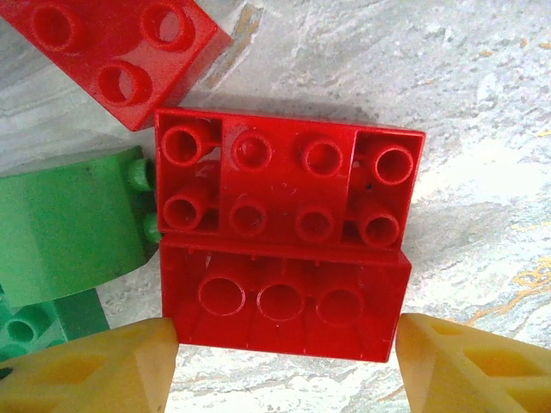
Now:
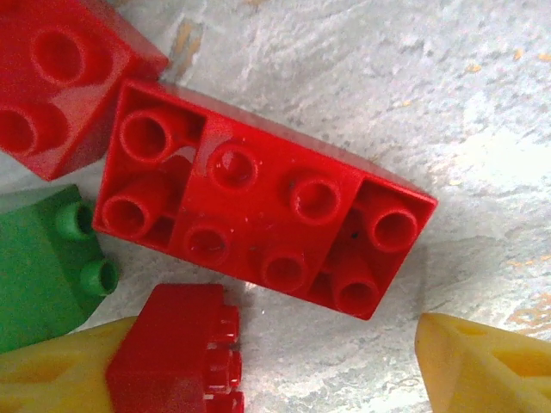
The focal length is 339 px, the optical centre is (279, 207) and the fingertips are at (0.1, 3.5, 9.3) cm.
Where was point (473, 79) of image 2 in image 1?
[485, 62]
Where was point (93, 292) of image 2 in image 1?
[152, 238]
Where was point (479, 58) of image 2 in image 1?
[492, 44]
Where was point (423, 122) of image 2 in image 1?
[442, 98]
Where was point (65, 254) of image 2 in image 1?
[134, 201]
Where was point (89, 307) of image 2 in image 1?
[149, 252]
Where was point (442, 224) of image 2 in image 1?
[455, 190]
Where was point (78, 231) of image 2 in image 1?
[145, 183]
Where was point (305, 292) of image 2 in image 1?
[338, 241]
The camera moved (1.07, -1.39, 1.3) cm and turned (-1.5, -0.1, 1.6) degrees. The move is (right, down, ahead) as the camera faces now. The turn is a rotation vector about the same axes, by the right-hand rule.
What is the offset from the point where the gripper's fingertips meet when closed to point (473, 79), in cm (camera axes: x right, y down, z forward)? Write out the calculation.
In image 1: (485, 62)
Lens distortion: small
Without the rotation = (485, 62) rotated by (1.5, 0.1, -1.6) degrees = (484, 45)
Disparity in y = 45 − 79 = -34 px
Pixels from centre = 45 − 207 = -162 px
Depth = (focal length × move down − pixels from centre × move ahead) / disparity = (339 × (-1.39) − (-162) × 1.3) / (-34) = (-471.21 − (-210.6)) / (-34) = -260.61 / (-34) = 7.7 cm
Right of the camera = (x − centre x) × depth / focal length = (473 − 279) × 7.7 / 339 = 4.4 cm
Down from the camera = (y − centre y) × depth / focal length = (79 − 207) × 7.7 / 339 = -2.9 cm
Offset = (right, down, depth) − fingertips = (4.4, -2.9, 7.7) − (0.1, 3.5, 9.3) = (4.3, -6.4, -1.6) cm
If I closed now, would that point be between the fingertips? no
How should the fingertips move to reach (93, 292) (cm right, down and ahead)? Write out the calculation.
In image 1: (152, 238)
Lens distortion: small
Without the rotation = (152, 238) rotated by (1.5, 0.1, -1.6) degrees = (154, 233)
Disparity in x = 154 − 93 = 61 px
Pixels from centre = 154 − 279 = -125 px
Depth = (focal length × move right − pixels from centre × move ahead) / disparity = (339 × 1.07 − (-125) × 1.3) / 61 = (362.73 − (-162.5)) / 61 = 525.23 / 61 = 8.6 cm
Right of the camera = (x − centre x) × depth / focal length = (93 − 279) × 8.6 / 339 = -4.7 cm
Down from the camera = (y − centre y) × depth / focal length = (292 − 207) × 8.6 / 339 = 2.2 cm
Offset = (right, down, depth) − fingertips = (-4.7, 2.2, 8.6) − (0.1, 3.5, 9.3) = (-4.8, -1.3, -0.7) cm
If I closed now, would that point be between the fingertips? maybe
